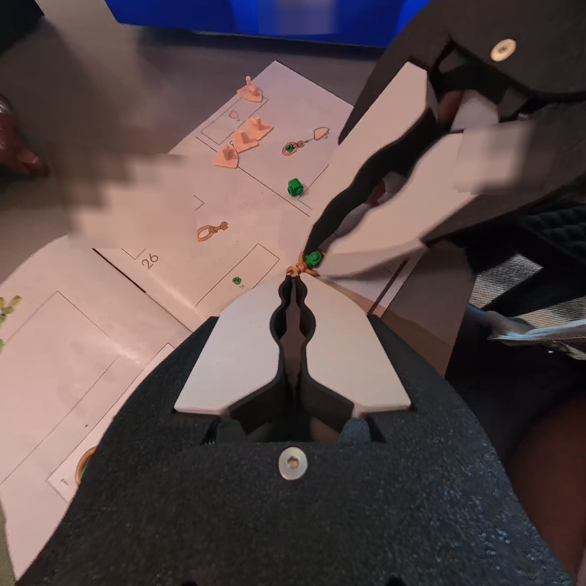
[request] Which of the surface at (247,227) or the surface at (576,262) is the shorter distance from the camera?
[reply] the surface at (247,227)
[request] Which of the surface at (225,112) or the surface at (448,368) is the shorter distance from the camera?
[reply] the surface at (225,112)
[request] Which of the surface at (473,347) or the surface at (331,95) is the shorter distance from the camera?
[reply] the surface at (331,95)
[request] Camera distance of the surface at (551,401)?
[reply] 18.1 centimeters
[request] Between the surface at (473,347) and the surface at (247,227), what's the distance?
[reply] 25.4 centimeters
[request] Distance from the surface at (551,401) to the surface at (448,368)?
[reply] 7.3 centimeters
